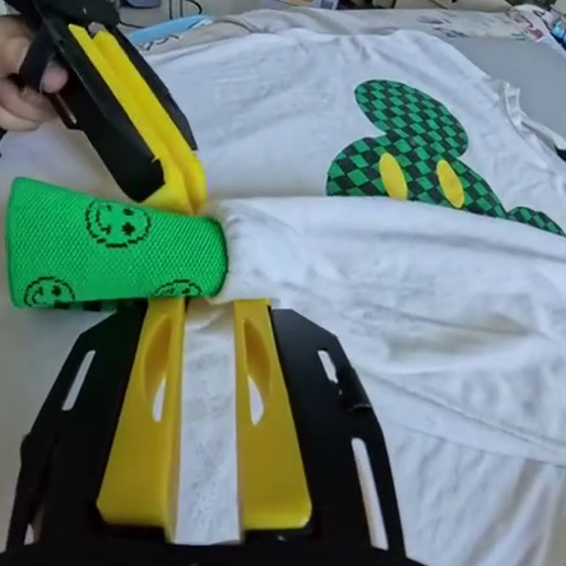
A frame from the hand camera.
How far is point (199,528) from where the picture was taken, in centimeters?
16.3
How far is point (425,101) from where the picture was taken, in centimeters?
41.7
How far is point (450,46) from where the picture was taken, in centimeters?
51.2
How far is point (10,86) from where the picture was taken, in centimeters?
16.8
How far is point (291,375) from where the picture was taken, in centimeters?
8.8
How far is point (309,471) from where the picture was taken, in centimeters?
6.6
